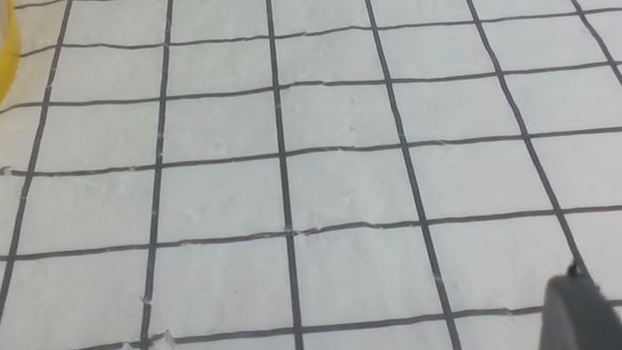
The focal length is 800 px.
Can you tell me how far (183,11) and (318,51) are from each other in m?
0.07

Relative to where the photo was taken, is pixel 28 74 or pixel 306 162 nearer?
pixel 306 162

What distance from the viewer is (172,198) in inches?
11.64

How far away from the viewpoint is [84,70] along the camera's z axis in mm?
352

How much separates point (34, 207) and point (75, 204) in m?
0.01

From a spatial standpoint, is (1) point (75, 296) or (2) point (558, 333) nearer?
(2) point (558, 333)

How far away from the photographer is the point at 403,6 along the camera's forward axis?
1.245 feet

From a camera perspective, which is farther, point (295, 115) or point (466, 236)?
point (295, 115)

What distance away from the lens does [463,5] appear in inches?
14.92

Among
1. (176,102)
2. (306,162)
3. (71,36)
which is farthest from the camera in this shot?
(71,36)

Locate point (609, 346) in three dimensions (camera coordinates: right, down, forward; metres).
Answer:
(0.034, 0.019, 0.093)

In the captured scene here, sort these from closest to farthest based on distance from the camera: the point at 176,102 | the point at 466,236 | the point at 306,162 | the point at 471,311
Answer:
1. the point at 471,311
2. the point at 466,236
3. the point at 306,162
4. the point at 176,102

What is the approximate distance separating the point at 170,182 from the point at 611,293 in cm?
15.9

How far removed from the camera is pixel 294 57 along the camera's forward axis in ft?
1.16

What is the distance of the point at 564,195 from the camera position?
29.1 cm

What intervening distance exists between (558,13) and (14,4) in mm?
261

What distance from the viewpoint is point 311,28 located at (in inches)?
14.56

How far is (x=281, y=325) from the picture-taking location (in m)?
0.26

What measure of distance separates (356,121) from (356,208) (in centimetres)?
4.7

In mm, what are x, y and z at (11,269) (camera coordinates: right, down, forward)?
(-102, 32, 275)

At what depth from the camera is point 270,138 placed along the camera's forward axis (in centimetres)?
31.7

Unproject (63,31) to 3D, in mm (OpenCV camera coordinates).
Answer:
(-116, -67, 372)

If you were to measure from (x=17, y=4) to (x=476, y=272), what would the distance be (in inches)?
10.27
